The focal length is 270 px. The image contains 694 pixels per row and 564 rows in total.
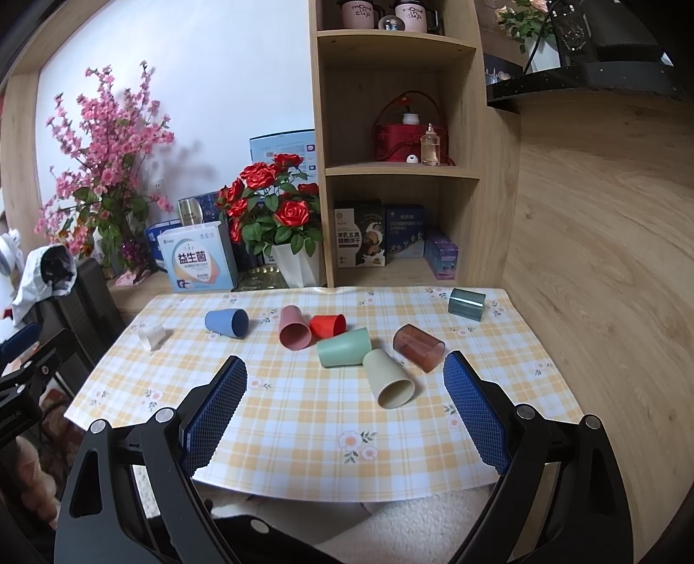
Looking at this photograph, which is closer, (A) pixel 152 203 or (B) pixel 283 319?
(B) pixel 283 319

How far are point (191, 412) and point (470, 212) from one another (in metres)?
0.801

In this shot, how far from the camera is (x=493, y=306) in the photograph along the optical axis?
68.3 cm

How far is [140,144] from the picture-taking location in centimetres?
73.8

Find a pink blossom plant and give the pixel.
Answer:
(100, 174)

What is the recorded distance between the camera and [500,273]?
0.741 metres

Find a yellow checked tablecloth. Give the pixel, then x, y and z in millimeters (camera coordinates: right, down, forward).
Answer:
(304, 417), at (-67, 228, 434)

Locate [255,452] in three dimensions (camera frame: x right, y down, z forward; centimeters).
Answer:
(-14.3, 27.1, 36.7)

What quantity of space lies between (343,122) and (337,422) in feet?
3.030

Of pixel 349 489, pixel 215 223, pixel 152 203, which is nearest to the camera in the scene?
pixel 349 489

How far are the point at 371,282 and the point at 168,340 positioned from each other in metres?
0.656

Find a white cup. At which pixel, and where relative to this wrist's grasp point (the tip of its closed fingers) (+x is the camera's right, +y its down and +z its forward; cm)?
(152, 336), offset (-50.2, 9.2, 44.2)

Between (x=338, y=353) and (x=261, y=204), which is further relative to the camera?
(x=261, y=204)

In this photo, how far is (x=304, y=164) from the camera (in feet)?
2.871

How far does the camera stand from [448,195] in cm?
85.8

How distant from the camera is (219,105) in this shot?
2.658ft

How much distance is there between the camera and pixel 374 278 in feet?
2.976

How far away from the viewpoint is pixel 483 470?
0.305 m

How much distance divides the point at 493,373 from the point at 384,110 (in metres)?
0.837

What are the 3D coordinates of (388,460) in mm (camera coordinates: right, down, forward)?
(72, 268, 352)
